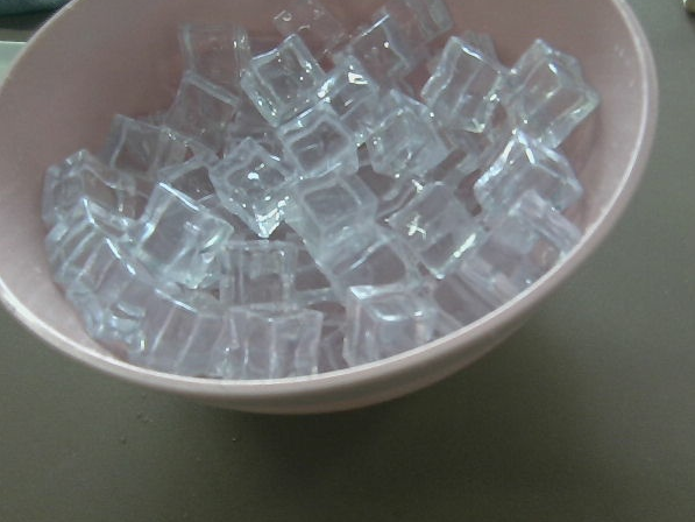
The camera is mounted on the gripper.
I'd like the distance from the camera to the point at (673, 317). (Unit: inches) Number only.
8.1
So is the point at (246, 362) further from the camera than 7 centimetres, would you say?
Yes.
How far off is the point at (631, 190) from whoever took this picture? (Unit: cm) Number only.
12.3
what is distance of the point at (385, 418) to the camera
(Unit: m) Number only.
0.201
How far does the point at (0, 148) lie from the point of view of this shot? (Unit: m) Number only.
0.172
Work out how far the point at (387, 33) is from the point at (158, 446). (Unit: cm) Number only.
18.8
